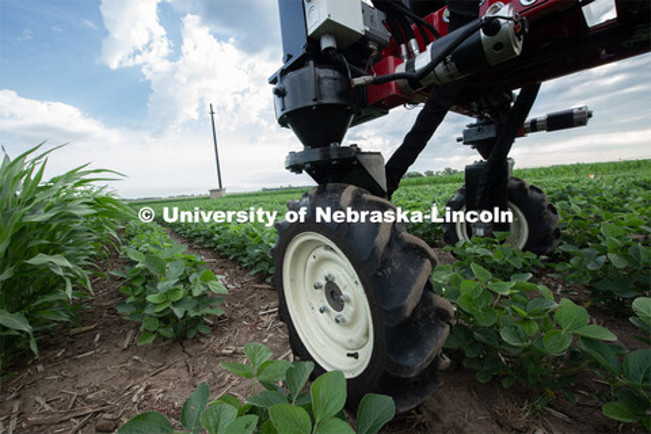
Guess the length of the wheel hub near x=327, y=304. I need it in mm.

Approximately 364 millimeters

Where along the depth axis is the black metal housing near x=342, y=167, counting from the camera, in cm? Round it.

Approximately 91 centimeters

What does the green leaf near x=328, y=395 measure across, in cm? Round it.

Approximately 5 centimeters

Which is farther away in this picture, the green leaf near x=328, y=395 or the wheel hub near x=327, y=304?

The wheel hub

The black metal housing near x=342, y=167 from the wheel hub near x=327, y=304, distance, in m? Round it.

Approximately 0.34 meters

